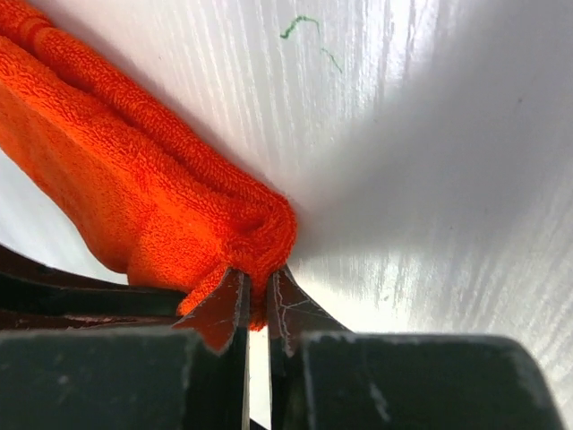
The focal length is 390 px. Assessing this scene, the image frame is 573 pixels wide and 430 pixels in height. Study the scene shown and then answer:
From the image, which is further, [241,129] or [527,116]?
[241,129]

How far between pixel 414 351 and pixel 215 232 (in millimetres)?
107

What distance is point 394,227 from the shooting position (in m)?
0.11

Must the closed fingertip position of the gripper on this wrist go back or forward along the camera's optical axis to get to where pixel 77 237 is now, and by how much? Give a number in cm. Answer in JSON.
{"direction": "forward", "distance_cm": 13.0}

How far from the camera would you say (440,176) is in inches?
3.73

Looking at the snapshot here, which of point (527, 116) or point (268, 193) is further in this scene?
point (268, 193)

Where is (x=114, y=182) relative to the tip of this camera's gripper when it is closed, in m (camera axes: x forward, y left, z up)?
(0.012, 0.063, 0.031)

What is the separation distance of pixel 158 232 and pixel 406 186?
110mm

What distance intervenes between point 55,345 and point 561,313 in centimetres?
11.2

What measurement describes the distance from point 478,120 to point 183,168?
9.3 centimetres

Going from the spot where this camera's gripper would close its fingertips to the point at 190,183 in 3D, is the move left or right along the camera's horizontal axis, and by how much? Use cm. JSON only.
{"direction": "left", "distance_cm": 2.3}

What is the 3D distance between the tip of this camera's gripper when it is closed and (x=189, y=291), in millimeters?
54

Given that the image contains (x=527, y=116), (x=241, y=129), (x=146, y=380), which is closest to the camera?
(x=146, y=380)

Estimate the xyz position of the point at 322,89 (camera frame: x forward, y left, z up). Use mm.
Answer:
(98, -9, 32)

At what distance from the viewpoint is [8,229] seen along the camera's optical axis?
0.41 m

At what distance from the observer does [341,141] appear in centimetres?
10.4

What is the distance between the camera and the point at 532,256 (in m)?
0.09

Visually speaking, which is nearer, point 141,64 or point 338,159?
point 338,159

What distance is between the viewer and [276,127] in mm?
113

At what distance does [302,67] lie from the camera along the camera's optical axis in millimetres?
97

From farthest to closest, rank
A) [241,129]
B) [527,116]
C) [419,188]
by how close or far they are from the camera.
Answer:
[241,129]
[419,188]
[527,116]

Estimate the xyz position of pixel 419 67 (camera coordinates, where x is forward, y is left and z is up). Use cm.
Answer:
(8.2, -2.8, 3.1)

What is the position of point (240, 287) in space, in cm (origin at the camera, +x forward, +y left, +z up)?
(10.6, 1.3, -2.0)

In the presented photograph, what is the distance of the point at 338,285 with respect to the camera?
14.3 cm

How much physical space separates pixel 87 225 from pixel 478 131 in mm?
192

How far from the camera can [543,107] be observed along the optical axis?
0.07m
